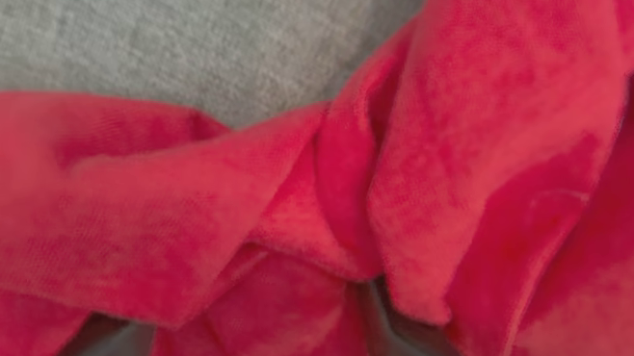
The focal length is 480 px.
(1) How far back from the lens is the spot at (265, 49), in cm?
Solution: Around 10.3 cm.
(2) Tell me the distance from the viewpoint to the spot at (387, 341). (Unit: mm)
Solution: Close to 83 mm.
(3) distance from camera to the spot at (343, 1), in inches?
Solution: About 4.0 in.
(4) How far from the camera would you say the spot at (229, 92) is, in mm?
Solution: That's 104 mm.
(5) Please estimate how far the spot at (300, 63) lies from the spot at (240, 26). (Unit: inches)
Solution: I get 0.6 in.
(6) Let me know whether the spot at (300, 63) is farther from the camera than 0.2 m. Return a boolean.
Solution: False
